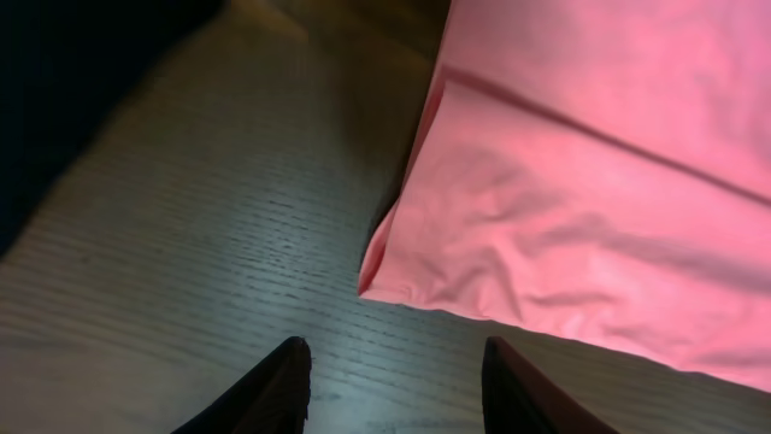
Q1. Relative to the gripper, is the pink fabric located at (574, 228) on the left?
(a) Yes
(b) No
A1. b

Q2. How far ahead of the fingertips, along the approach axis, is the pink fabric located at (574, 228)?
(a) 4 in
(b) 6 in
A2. a

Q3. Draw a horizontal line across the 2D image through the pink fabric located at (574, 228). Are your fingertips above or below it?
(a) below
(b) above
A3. a

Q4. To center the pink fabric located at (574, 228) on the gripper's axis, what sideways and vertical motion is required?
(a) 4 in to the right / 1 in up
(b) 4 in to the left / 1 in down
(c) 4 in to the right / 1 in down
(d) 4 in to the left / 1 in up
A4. c

